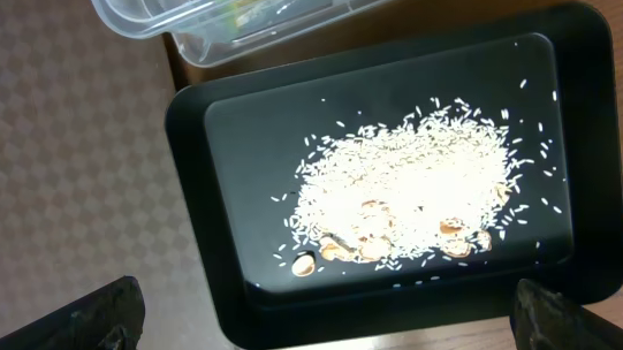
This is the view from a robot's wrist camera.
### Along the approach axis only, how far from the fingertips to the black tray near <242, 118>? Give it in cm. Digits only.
19.0

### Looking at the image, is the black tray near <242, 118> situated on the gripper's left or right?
left

